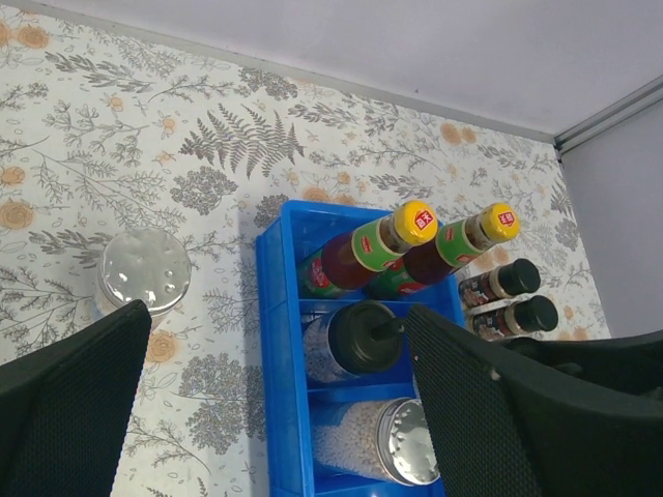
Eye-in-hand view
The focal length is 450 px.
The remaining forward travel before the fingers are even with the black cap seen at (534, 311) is 7.1 inches.
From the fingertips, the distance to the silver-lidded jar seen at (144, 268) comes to 6.2 inches.
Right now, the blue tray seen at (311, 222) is 12.0 inches from the gripper tips.
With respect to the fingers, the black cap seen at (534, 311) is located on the right.
